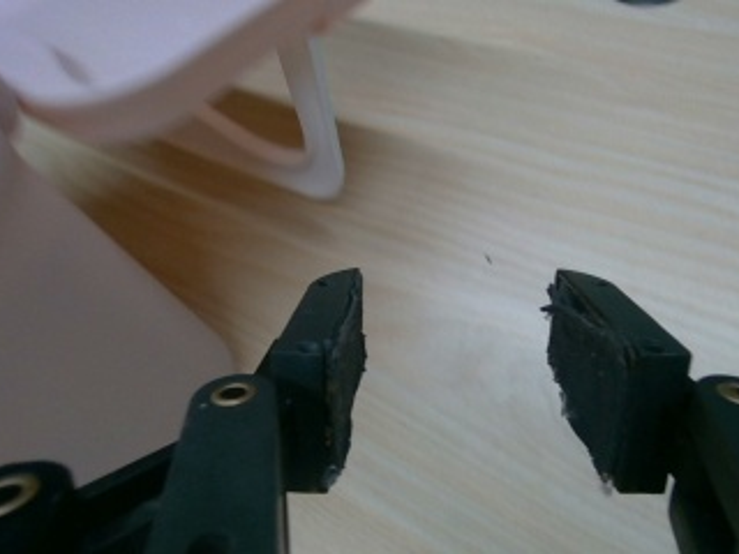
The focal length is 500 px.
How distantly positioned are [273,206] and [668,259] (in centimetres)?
18.3

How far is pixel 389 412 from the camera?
0.191 metres

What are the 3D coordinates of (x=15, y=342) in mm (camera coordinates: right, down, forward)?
(-80, 15, 121)

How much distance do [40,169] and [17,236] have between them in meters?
0.240

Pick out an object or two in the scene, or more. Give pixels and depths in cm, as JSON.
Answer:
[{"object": "box wall", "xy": [40, 347], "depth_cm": 12.7}]

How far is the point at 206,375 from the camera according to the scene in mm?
190

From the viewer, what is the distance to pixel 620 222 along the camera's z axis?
0.683 ft

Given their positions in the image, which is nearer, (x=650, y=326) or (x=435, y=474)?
(x=650, y=326)

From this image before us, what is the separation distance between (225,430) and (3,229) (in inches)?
3.10

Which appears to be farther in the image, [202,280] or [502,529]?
[202,280]

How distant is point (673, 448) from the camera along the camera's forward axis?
0.069 meters

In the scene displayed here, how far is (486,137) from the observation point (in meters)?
0.250

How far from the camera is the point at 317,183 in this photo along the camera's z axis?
0.732 feet

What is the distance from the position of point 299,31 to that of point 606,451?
146mm

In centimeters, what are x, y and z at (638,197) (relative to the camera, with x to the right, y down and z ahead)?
(11.9, -3.5, 21.2)

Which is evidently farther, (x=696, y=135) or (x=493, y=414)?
(x=696, y=135)

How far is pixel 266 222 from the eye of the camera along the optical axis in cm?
25.3

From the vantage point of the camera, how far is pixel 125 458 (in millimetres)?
169
